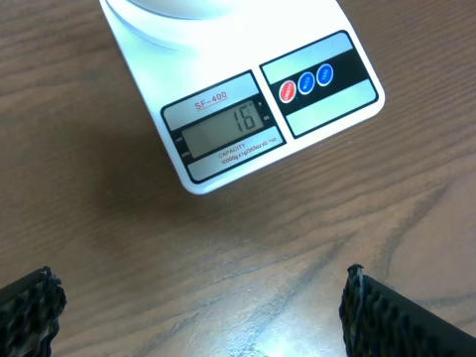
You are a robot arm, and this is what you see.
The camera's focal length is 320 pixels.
the 3d offset from hand to the scale @ (254, 74) in hand frame
Give it in cm.
right 3.3 centimetres, up 4.0 centimetres, forward 15.4 centimetres

My camera shows the display @ (229, 125); should I move up or down in this frame to point straight at it?
up

What's the along-axis gap between the gripper tips and the display @ (229, 125)? Give it in cm.
13.5 centimetres

